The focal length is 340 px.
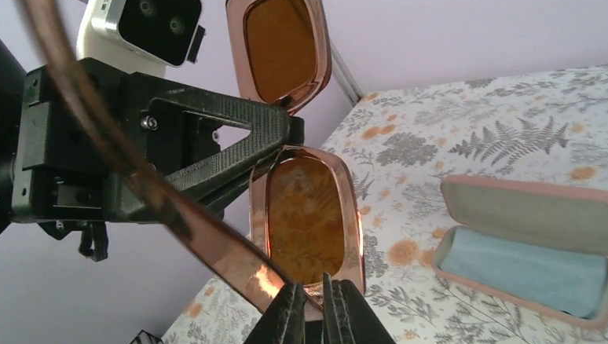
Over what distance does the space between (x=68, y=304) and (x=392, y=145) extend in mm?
639

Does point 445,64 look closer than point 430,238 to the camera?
No

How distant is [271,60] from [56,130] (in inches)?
3.60

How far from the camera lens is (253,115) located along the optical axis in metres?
0.141

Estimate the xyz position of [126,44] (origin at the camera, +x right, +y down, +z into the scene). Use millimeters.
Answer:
(-87, -63, 169)

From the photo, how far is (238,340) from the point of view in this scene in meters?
0.499

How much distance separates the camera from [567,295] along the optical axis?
296 mm

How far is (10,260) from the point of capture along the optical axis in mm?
532

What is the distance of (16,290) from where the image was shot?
54.1 cm

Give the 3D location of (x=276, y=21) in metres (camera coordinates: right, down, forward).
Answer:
(-0.012, -0.065, 0.147)

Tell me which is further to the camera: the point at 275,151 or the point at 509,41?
the point at 509,41

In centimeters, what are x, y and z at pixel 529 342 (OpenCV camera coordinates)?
(20.4, 15.4, 29.4)

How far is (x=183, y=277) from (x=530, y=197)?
0.630 meters

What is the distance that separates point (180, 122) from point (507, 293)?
13.51 inches

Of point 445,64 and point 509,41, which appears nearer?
point 509,41

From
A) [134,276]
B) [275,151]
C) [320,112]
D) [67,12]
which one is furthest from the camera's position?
[320,112]

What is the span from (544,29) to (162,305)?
2.717 ft

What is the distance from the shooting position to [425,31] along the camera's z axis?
636 millimetres

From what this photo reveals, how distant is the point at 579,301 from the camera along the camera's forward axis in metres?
0.287

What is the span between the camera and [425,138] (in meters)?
0.591

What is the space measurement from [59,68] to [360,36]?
0.698 meters

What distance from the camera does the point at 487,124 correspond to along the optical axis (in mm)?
527

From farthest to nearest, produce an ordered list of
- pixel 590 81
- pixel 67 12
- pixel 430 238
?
pixel 67 12 > pixel 590 81 > pixel 430 238
